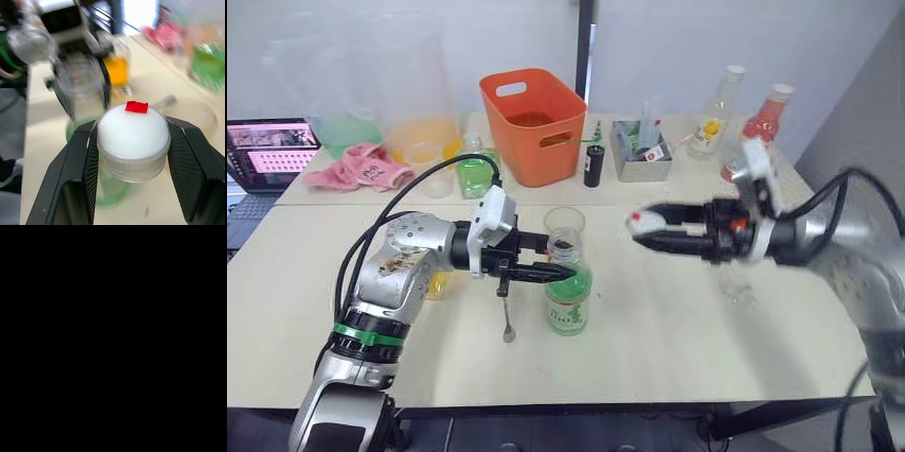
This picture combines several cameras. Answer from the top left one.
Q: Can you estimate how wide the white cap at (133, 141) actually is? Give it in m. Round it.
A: 0.03 m
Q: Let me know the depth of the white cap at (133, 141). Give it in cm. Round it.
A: It's roughly 8 cm from the lens.
